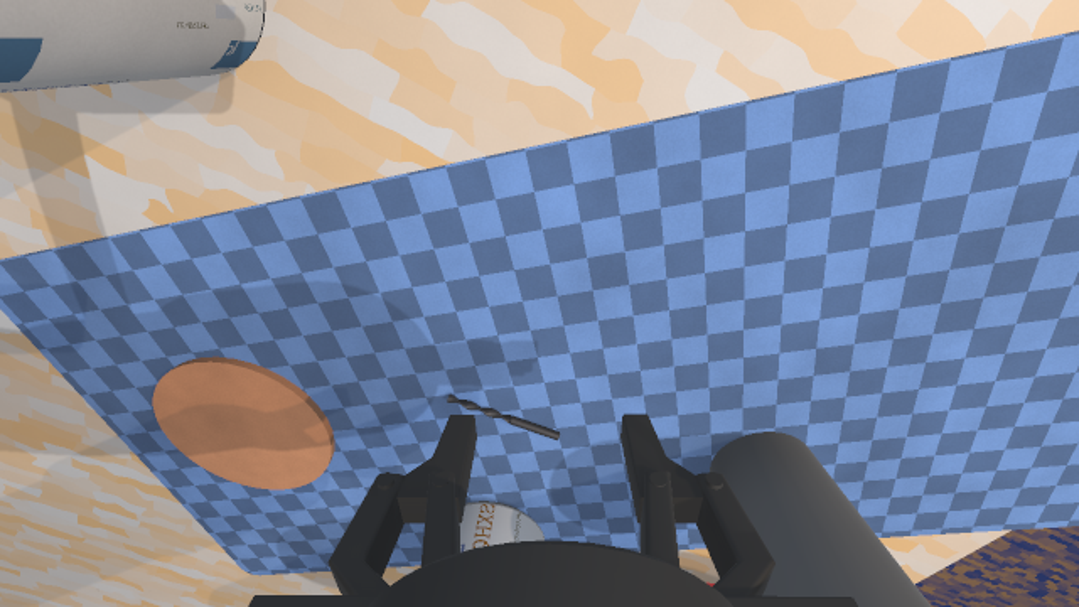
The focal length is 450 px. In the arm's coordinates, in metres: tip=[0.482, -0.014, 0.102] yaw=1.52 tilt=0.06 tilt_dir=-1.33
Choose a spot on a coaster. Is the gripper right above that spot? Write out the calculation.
Coaster: at (243, 424)
Spot straight below the gripper: (554, 337)
Gap right in the picture: about -0.160 m
Gap up in the picture: about -0.056 m
Picture right, in the arm's axes = (cos(yaw), sin(yaw)) = (cos(1.52), sin(1.52)) = (0.051, 0.999)
Picture up, in the arm's axes = (-sin(yaw), cos(yaw)) = (-0.999, 0.051)
Move = gap right * picture right + gap up * picture up = -0.160 * (0.051, 0.999) + (-0.056) * (-0.999, 0.051) = (0.048, -0.163) m
New position = tip + move = (0.482, -0.014) + (0.048, -0.163) = (0.530, -0.177) m
Distance to move = sqrt(0.048^2 + (-0.163)^2) = 0.170 m
Lined up (within 0.02 m)? 0.170 >= 0.02, so no
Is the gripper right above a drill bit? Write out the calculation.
Drill bit: at (508, 418)
Spot straight below the gripper: (554, 337)
Gap right in the picture: about -0.022 m
Gap up in the picture: about -0.046 m
Picture right, in the arm's axes = (cos(yaw), sin(yaw)) = (cos(1.52), sin(1.52)) = (0.051, 0.999)
Picture up, in the arm's axes = (-sin(yaw), cos(yaw)) = (-0.999, 0.051)
Move = gap right * picture right + gap up * picture up = -0.022 * (0.051, 0.999) + (-0.046) * (-0.999, 0.051) = (0.045, -0.024) m
New position = tip + move = (0.482, -0.014) + (0.045, -0.024) = (0.527, -0.038) m
Distance to move = sqrt(0.045^2 + (-0.024)^2) = 0.051 m
Lined up (within 0.02 m)? 0.051 >= 0.02, so no
